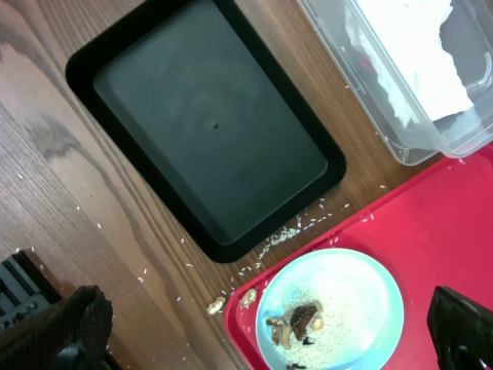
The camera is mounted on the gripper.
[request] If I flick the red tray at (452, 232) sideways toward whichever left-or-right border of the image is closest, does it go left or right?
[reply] right
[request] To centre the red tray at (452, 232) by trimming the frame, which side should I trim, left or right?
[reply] left
